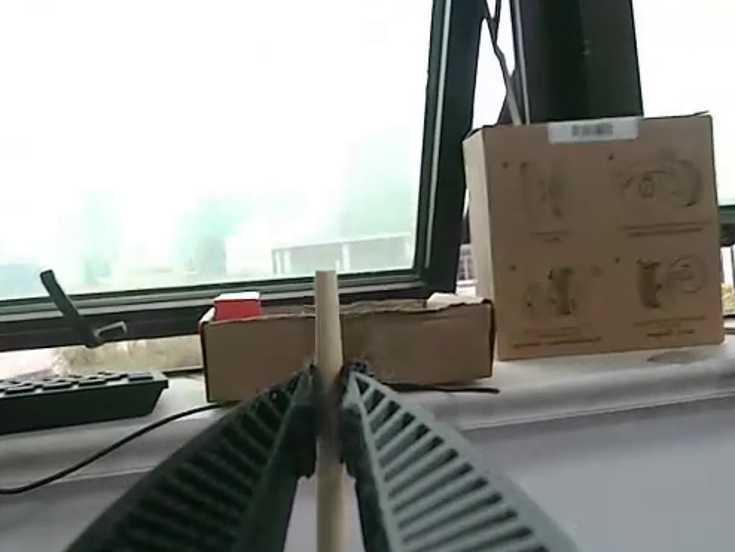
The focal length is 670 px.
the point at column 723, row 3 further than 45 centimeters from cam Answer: Yep
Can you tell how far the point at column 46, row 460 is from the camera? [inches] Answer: 14.0 inches
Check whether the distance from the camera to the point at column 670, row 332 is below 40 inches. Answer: Yep
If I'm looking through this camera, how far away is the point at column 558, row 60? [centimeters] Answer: 61.7 centimeters
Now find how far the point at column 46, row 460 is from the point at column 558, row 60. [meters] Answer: 0.523 meters
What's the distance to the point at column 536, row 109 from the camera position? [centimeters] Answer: 62.3 centimeters
